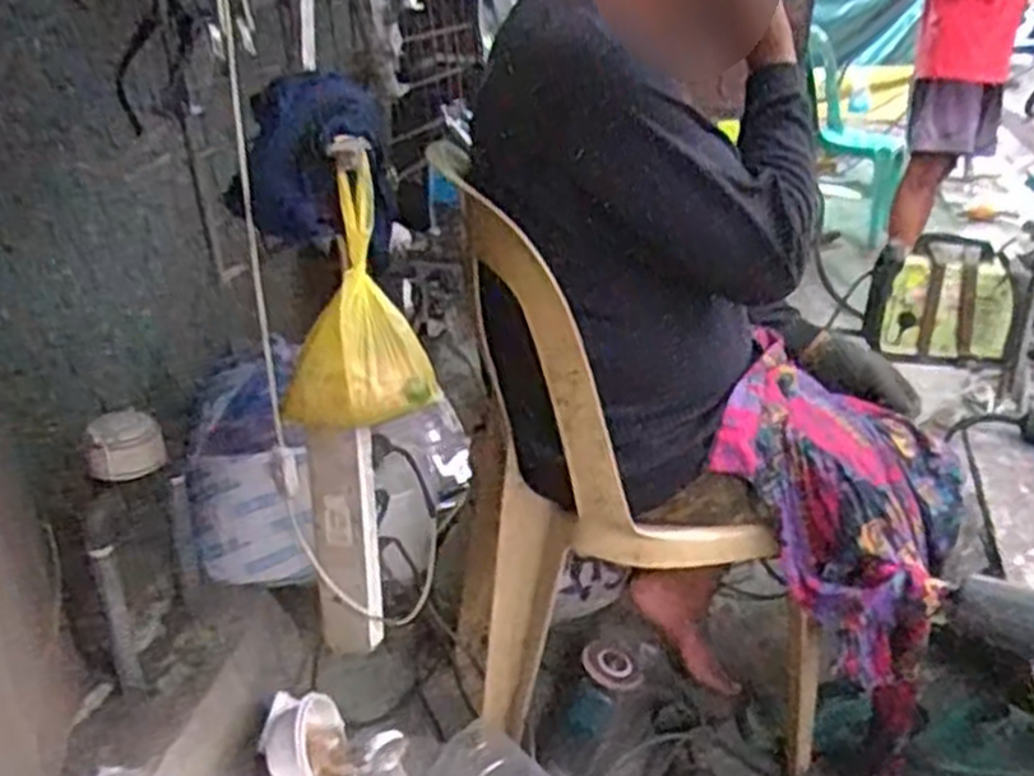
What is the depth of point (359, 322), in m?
0.87
